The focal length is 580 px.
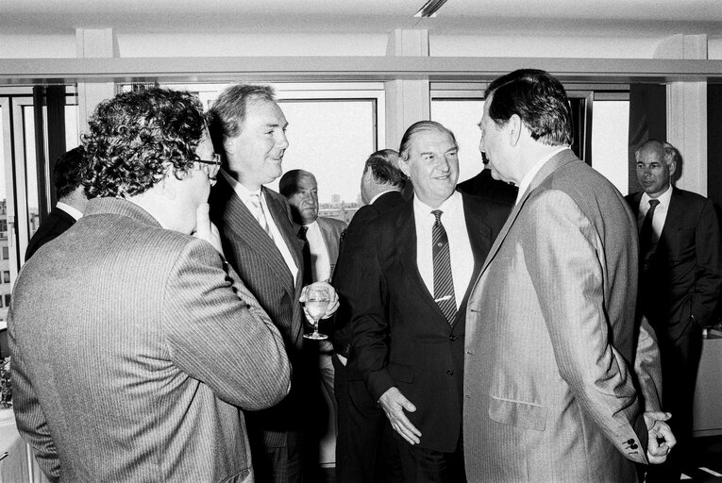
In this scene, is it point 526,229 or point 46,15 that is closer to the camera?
point 526,229

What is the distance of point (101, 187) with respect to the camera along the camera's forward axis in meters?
1.24

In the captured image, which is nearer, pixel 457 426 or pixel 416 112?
pixel 457 426

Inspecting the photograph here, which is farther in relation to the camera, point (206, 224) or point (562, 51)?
point (562, 51)

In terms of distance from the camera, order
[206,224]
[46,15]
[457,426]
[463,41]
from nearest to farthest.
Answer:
[206,224], [457,426], [46,15], [463,41]

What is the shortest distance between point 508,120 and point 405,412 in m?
1.19

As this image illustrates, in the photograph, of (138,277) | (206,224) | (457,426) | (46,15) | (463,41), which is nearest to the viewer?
(138,277)

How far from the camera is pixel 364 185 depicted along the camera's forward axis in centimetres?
424

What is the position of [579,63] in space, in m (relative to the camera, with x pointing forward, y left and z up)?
(4.61, -1.72, 1.40)

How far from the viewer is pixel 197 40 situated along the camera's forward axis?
17.3 ft

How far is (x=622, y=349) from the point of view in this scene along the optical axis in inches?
65.2

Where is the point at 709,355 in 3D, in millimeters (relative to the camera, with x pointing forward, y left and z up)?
(4484, -2670, -872)

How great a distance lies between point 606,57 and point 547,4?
158 centimetres

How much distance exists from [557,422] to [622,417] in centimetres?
17

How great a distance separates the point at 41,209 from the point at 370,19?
140 inches

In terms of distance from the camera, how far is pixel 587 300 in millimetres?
1422

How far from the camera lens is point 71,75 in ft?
14.3

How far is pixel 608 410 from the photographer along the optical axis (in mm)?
1426

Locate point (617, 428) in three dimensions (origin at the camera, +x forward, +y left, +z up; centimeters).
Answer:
(143, -63, -46)

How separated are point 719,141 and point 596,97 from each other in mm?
1313

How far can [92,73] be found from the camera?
4.36 meters

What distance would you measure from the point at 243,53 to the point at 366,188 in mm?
2067

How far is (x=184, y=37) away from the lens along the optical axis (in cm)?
521
